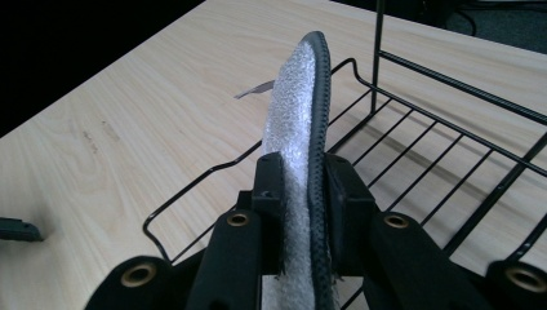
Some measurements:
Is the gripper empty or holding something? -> Holding something
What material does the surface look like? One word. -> Wood
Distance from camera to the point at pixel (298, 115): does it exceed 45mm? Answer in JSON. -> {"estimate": true}
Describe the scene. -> A black gripper holds a fuzzy, silvery-grey pad with dark edging over a light wood-grain surface. A black wire rack sits behind it and to the right, and a small part of a dark object shows at the left edge.
